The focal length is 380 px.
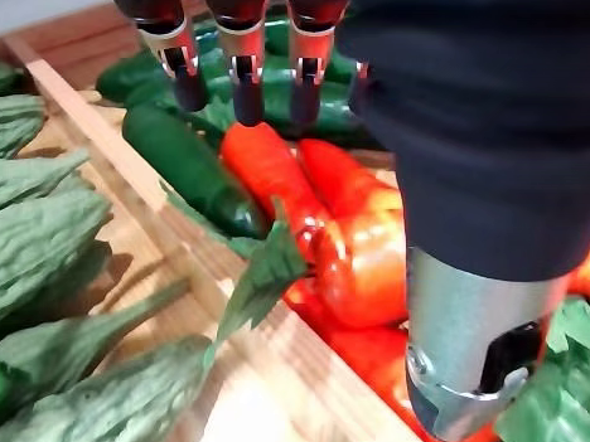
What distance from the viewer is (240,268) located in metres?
0.169

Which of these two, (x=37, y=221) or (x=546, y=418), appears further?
(x=37, y=221)

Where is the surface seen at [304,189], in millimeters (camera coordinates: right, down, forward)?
(5, -19, 223)

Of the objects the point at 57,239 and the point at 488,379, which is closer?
the point at 488,379

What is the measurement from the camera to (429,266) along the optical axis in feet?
0.237

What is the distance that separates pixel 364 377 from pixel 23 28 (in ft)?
1.579

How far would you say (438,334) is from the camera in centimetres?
7.8

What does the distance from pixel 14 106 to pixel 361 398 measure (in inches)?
11.59

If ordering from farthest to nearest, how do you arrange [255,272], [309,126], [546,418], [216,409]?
[309,126], [216,409], [255,272], [546,418]

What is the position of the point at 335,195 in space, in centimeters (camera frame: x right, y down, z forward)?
(2.3, -1.4, 21.2)

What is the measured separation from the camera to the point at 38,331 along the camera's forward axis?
0.180 meters

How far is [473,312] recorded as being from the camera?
0.071m

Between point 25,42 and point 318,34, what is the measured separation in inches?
16.12

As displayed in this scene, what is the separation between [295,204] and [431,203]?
153 mm

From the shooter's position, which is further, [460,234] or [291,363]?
[291,363]

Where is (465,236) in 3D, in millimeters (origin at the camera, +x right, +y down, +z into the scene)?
(28, 2, 63)

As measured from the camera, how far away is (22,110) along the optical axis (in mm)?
268

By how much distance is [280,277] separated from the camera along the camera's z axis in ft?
0.477

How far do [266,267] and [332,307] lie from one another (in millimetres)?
36

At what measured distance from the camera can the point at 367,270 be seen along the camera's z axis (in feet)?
0.497

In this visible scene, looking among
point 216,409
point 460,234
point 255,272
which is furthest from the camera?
point 216,409

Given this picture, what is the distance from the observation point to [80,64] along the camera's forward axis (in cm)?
42.1

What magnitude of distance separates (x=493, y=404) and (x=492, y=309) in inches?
1.08
